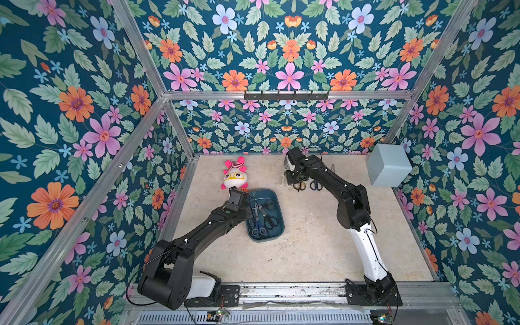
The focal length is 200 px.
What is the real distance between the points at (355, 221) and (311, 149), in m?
0.69
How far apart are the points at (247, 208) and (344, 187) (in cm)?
39.4
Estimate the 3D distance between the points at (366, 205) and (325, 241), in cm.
33.6
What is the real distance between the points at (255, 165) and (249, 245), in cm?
47.5
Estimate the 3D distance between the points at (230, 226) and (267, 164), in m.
0.59
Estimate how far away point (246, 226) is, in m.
0.86
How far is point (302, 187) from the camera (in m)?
1.08
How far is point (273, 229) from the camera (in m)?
0.91
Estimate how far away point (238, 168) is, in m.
1.08
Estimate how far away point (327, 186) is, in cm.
68.8
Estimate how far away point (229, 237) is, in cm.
90.2
